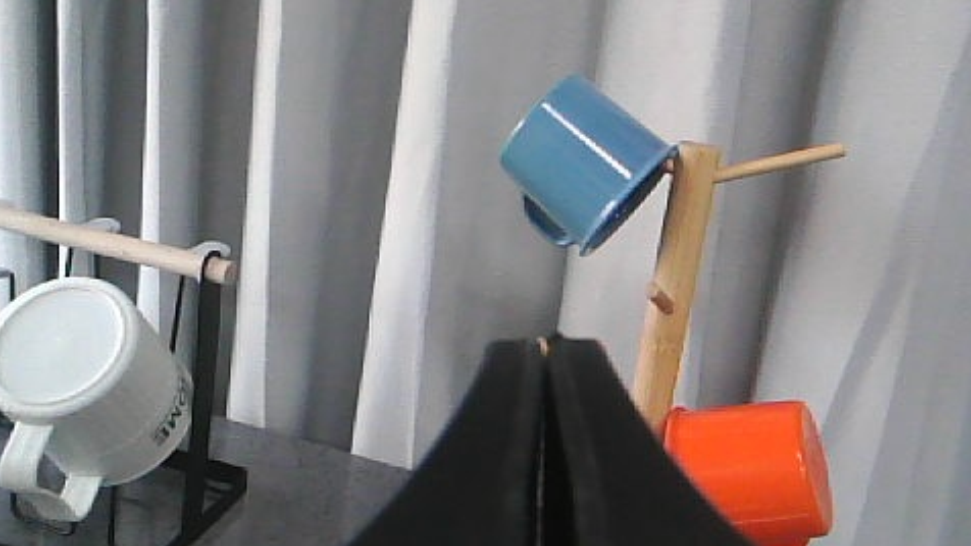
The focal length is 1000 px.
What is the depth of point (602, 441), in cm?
8.8
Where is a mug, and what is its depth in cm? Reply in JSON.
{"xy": [94, 392], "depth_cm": 49.4}
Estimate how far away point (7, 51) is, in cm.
78.5
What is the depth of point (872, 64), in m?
0.577
